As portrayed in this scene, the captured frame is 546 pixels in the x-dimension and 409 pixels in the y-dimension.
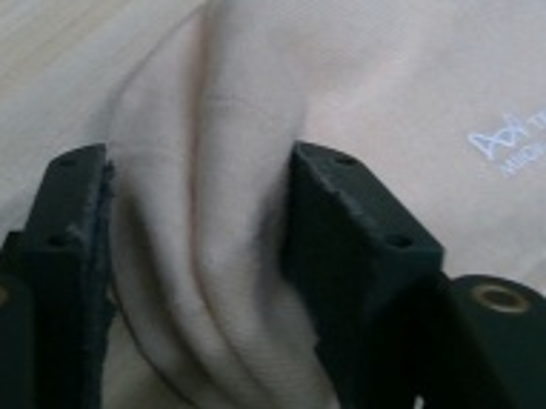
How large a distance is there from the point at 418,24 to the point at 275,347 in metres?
0.07

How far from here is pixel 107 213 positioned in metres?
0.09

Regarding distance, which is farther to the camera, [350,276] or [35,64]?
[35,64]

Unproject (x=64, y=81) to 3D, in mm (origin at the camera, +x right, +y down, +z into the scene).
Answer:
(-43, -25, 122)

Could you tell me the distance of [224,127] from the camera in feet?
0.32

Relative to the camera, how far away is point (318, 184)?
0.09 metres

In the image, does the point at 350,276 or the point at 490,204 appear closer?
the point at 350,276

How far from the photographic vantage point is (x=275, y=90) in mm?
104

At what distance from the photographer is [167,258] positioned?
3.57 inches

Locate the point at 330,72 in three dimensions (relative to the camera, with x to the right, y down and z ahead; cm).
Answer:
(1.0, -2.4, 11.4)

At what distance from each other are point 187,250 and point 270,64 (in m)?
0.04

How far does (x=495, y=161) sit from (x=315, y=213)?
4.0 cm

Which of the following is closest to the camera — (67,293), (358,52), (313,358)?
(67,293)

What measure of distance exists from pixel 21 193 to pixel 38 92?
2.2 centimetres

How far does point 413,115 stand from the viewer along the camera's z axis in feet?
0.38

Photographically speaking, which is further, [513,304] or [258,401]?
[258,401]

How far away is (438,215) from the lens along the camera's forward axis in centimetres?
10.8

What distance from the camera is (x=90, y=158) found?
8.9cm

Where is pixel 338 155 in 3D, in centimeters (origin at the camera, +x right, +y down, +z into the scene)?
(0.9, -0.7, 9.7)

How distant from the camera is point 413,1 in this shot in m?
0.13

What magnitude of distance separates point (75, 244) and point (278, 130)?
0.142ft

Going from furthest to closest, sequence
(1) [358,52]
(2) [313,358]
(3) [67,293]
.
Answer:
(1) [358,52], (2) [313,358], (3) [67,293]

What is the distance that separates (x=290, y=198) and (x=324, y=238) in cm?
1.4
